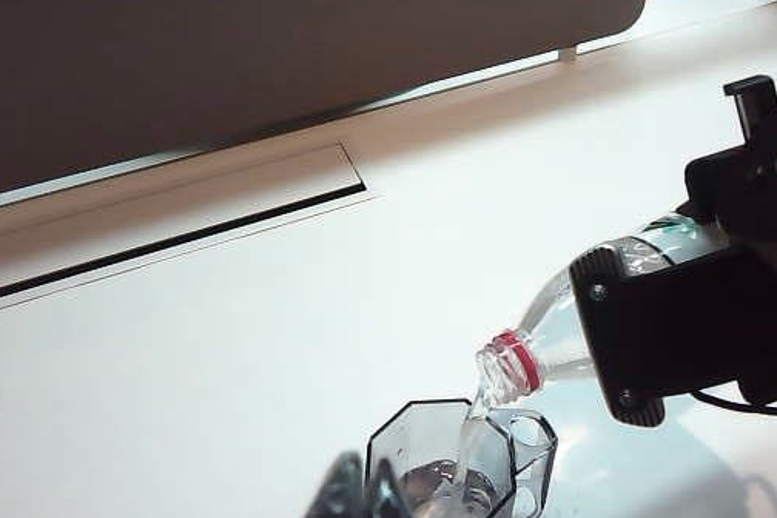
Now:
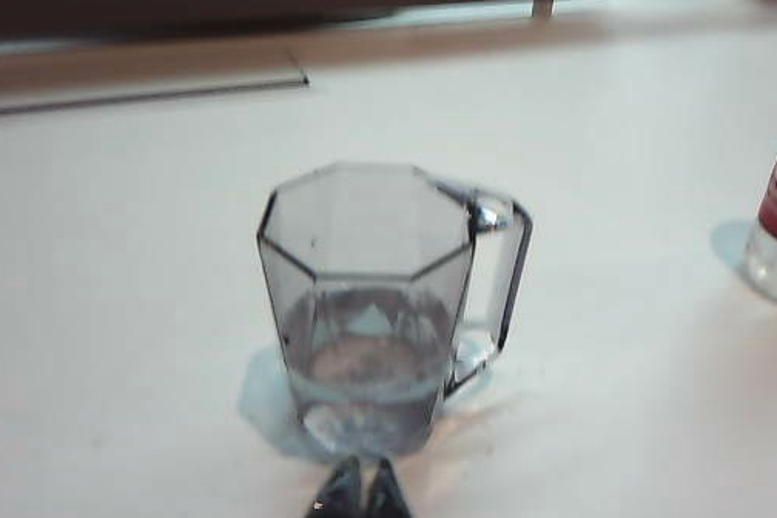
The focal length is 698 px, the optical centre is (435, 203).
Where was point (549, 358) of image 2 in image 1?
[583, 492]
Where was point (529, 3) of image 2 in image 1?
[554, 52]
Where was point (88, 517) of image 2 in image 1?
out of view
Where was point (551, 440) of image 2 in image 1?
out of view
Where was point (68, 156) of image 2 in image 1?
[185, 302]
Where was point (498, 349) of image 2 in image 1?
[543, 503]
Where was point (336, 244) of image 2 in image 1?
[415, 446]
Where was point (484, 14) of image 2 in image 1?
[514, 64]
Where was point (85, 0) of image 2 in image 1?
[167, 130]
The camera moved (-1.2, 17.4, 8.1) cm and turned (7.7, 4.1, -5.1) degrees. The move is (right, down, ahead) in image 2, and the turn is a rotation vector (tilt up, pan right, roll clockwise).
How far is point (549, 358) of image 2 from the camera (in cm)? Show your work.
Same point in image 1: (583, 492)
Lens distortion: small
Corrected for the turn = (583, 492) rotated by (-7.7, -4.1, 5.1) degrees = (508, 616)
Parallax in y = 616 - 358 = 258 px
Pixels from centre = 616 - 203 = 413 px
Depth = (focal length · move down - pixels from centre · move ahead) / parallax = (698 · 17.4 - 413 · 8.1) / 258 = (12145.2 - 3345.3) / 258 = 8799.9 / 258 = 34.1 cm
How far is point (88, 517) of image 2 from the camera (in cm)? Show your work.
Same point in image 1: out of view, so can't triangulate
Depth by eye ≈ 26.0 cm
